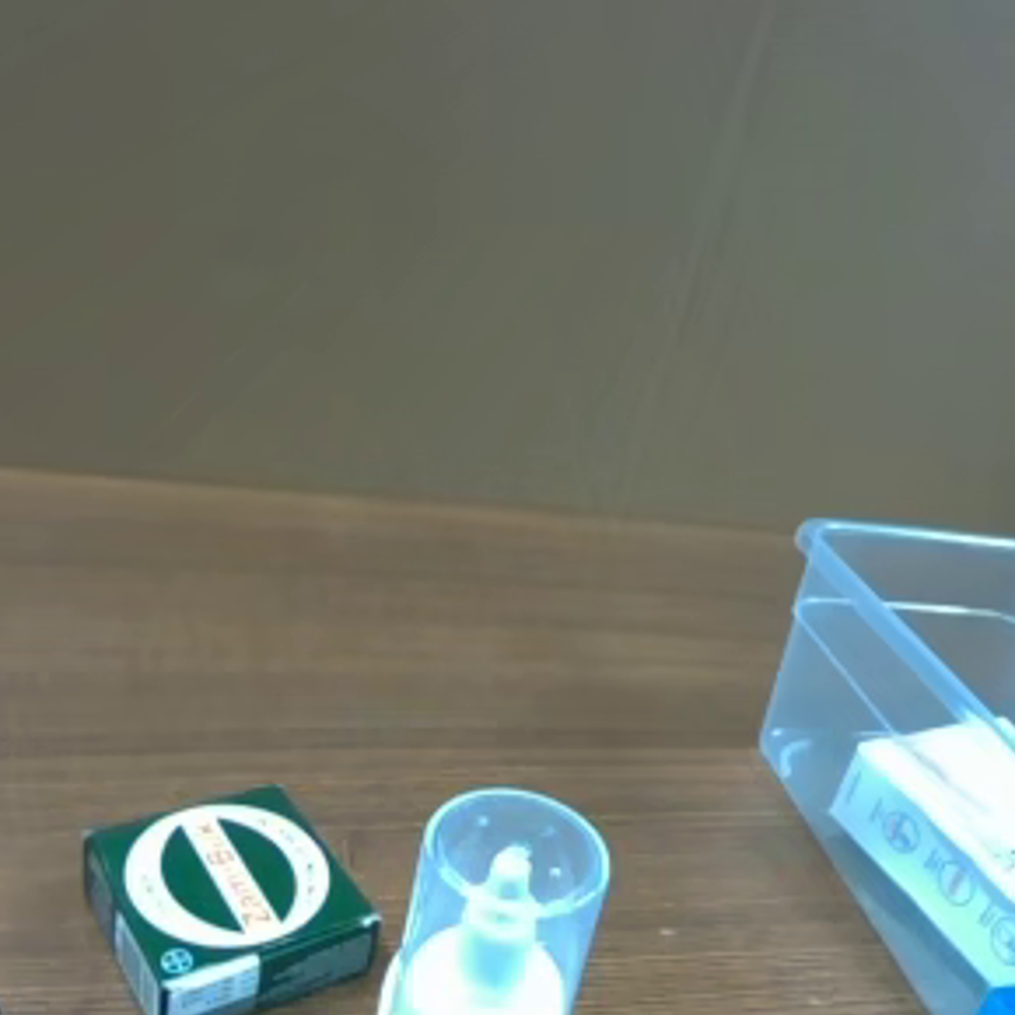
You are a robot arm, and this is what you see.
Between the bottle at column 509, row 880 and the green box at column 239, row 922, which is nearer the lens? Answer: bottle
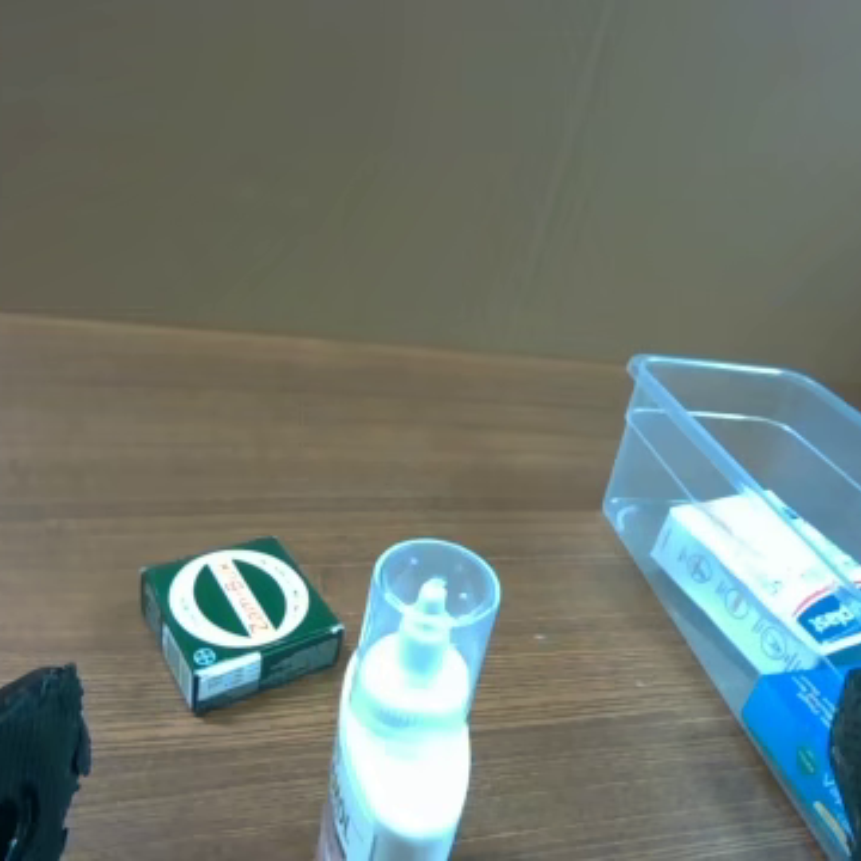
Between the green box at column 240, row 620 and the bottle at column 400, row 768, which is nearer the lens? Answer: bottle
